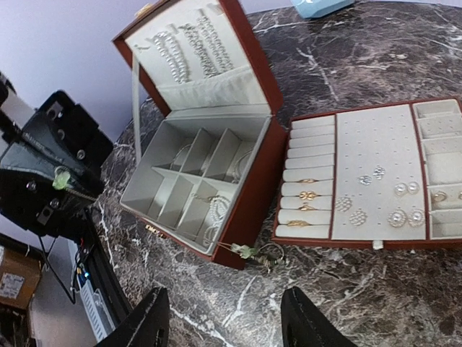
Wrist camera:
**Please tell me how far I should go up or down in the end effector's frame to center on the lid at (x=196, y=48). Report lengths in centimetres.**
10.7 up

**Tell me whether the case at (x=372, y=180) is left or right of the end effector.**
right

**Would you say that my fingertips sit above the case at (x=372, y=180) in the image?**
no

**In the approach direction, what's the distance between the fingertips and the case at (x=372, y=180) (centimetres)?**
12.2

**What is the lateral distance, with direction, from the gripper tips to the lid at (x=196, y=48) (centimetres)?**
3.6 to the left

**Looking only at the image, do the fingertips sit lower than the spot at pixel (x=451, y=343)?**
no

